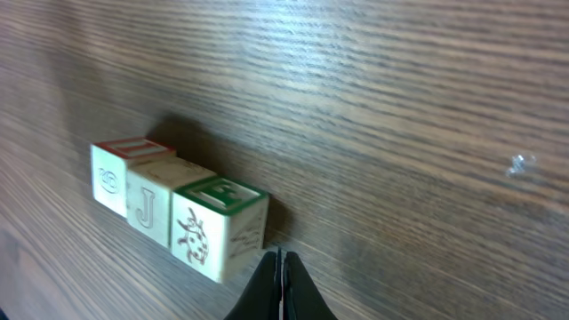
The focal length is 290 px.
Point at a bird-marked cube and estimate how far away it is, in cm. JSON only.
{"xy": [218, 204], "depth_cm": 11.1}
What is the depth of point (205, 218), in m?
0.109
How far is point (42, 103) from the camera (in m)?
0.228
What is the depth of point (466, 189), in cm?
9.0
